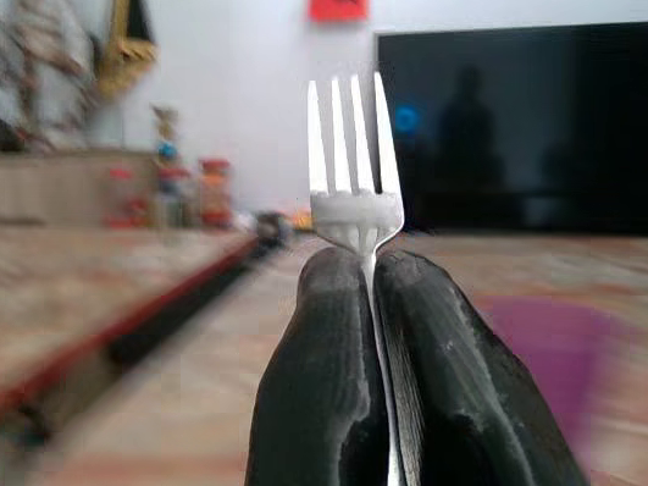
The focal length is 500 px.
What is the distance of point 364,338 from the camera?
0.222ft

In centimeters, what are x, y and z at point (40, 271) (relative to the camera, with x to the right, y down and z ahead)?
(-45.2, 4.6, 77.4)

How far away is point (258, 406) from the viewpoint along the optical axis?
0.211 ft

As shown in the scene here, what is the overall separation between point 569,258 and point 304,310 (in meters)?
0.887

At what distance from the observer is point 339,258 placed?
0.304 feet

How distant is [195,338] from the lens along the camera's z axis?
0.454 meters

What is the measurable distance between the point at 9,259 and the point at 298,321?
932mm

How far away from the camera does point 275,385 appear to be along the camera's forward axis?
0.208 feet

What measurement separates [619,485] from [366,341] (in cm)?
25.6

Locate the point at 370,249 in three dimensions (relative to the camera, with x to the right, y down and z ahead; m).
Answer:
(0.010, 0.001, 0.108)

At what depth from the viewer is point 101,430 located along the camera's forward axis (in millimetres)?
311

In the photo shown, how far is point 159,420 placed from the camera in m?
0.320

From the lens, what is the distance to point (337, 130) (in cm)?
13.7

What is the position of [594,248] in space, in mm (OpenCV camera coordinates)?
(475, 10, 868)

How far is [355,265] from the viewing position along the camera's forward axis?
91mm
